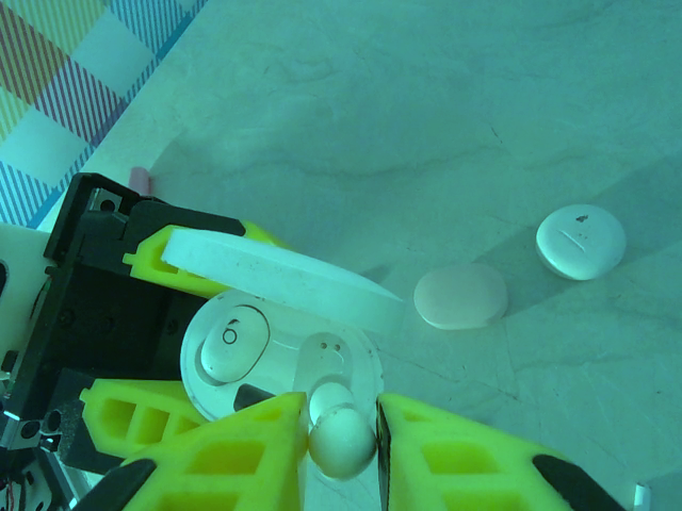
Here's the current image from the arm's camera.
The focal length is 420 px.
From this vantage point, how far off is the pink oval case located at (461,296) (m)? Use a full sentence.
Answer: From where the picture was taken, the pink oval case located at (461,296) is about 0.270 metres away.
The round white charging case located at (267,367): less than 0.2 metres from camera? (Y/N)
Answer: Y
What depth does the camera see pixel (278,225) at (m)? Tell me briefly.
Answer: The image puts pixel (278,225) at a depth of 0.394 metres.
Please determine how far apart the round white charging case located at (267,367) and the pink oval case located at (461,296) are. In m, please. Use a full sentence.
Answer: Measured point to point, the round white charging case located at (267,367) and the pink oval case located at (461,296) are 0.185 metres apart.
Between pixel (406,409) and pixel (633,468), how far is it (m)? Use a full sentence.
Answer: A straight line from pixel (633,468) to pixel (406,409) would be 0.218 metres long.
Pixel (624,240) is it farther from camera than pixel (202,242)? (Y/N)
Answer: Y
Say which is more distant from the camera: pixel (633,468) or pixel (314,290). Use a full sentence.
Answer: Out of pixel (633,468) and pixel (314,290), the one further from the camera is pixel (633,468).
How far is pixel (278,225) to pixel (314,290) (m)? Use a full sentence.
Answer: A string stretched from pixel (278,225) to pixel (314,290) would measure 0.321 metres.
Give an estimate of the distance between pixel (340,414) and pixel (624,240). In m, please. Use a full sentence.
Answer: The actual distance between pixel (340,414) and pixel (624,240) is close to 0.239 metres.
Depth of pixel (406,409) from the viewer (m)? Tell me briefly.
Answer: Pixel (406,409) lies at roughly 0.081 metres from the camera.
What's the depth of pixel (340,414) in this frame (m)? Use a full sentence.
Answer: Relative to the camera, pixel (340,414) sits at a depth of 0.093 metres.
